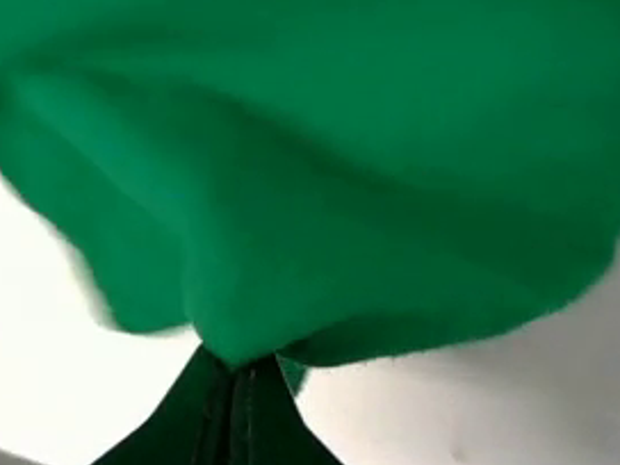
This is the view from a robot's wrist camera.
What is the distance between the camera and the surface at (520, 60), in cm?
17.5 cm.
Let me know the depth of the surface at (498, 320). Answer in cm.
20.3 cm.
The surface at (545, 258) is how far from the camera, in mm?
196 mm.
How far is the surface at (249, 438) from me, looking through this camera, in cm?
9.8 cm.
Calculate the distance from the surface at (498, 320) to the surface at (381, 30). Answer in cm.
6.9 cm.
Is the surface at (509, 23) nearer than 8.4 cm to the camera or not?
No.
